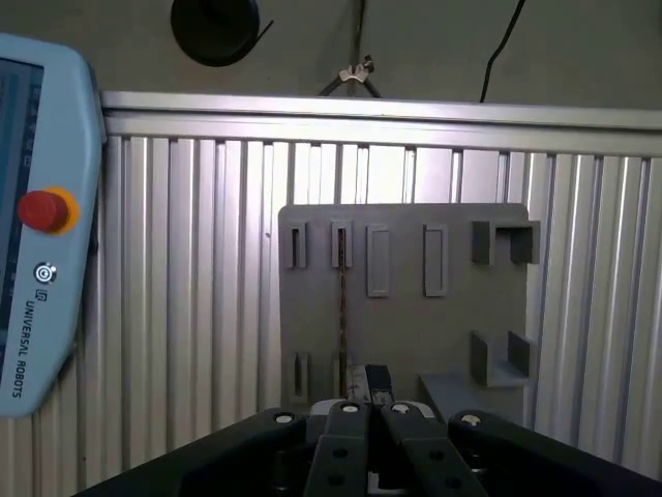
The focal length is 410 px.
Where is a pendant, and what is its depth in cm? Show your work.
Pixel: (41, 238)
Opposite edges: (52, 44), (52, 383)
Span in the image = 383 - 44 = 339 px
Actual span ≈ 26.3 cm
Distance = focal length · actual span / span in the image = 410 · 26.3 / 339 = 31.8 cm
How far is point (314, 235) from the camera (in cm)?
33.5
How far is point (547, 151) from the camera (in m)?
0.341
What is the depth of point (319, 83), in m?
1.110
